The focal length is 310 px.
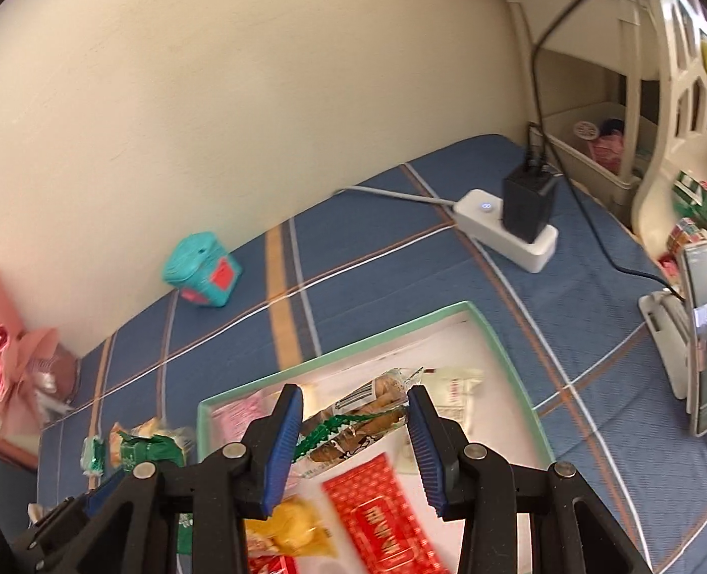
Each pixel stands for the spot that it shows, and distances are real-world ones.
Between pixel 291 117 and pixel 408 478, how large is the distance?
43.1 centimetres

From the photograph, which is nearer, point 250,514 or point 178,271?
point 250,514

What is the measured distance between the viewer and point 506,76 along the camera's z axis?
0.38m

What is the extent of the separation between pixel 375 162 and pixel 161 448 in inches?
17.52

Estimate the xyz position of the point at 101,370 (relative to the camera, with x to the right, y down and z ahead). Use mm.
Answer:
(-496, 154, 444)

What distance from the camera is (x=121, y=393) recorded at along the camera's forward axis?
37.9 cm

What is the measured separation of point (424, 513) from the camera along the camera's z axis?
184mm

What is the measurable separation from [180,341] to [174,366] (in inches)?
1.66

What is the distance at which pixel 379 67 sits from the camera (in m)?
0.35

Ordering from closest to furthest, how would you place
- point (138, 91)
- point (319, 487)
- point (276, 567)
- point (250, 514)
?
point (250, 514), point (276, 567), point (319, 487), point (138, 91)

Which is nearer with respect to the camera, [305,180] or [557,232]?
[557,232]

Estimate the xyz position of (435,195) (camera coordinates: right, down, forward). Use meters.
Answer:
(0.108, -0.122, 0.388)

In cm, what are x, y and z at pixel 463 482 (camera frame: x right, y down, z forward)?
(2.8, 4.9, 6.4)

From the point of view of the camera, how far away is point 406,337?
0.27 meters

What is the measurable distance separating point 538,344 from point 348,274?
215mm

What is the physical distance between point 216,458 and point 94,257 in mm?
532

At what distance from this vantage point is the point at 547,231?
26.5 centimetres

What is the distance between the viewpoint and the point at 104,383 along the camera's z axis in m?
0.42

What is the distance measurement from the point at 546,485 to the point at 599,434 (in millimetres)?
191

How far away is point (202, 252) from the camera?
36.3 cm

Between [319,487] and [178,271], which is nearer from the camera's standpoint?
[319,487]

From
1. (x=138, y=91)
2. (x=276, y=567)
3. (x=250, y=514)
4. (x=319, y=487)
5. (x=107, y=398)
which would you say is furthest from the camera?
(x=107, y=398)

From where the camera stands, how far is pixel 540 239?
0.26 meters
